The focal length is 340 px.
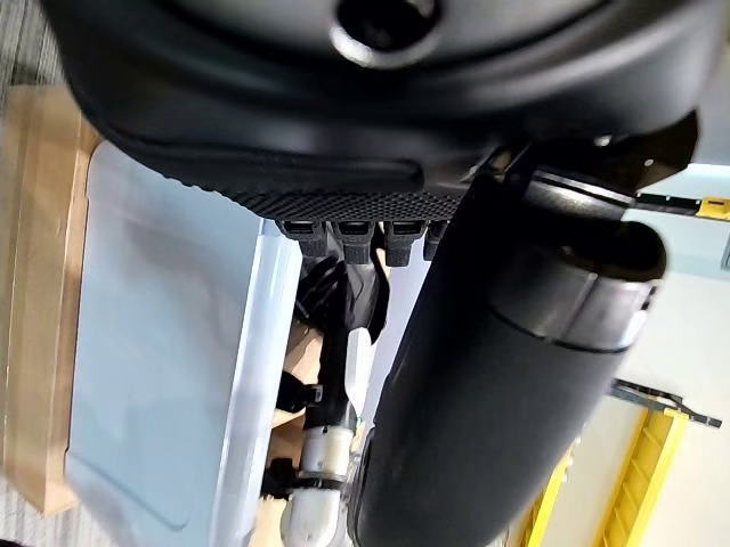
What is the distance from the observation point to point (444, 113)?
0.140 feet

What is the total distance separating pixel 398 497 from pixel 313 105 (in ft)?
0.27

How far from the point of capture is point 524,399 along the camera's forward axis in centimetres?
5.8

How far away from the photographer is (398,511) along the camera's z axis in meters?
0.08

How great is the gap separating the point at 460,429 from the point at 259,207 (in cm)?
6.7

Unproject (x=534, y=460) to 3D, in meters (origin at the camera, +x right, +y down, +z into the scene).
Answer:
(0.029, 0.033, 0.065)

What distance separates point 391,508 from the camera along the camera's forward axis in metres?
0.08

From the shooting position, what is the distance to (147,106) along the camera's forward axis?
0.05m

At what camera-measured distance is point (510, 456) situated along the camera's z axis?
65 mm

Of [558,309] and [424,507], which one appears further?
[424,507]

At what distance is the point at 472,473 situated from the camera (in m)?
0.07

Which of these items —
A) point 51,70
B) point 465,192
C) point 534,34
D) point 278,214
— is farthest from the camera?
point 51,70

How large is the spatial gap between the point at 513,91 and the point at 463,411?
51 mm

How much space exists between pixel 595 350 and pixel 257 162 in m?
0.06

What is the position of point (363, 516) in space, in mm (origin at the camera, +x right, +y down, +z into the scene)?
(-5, 60, 91)

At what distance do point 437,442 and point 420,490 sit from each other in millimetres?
16

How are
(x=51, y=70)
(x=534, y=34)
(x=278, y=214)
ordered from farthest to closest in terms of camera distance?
(x=51, y=70) > (x=278, y=214) > (x=534, y=34)

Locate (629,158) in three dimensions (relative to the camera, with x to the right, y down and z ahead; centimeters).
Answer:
(3.5, -1.8, 4.9)

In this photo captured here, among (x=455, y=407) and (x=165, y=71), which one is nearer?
(x=165, y=71)

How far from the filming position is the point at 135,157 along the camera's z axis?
6.0 centimetres

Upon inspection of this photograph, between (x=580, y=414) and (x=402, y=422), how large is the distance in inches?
1.30

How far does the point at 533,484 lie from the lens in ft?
0.23

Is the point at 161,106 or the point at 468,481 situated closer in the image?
the point at 161,106
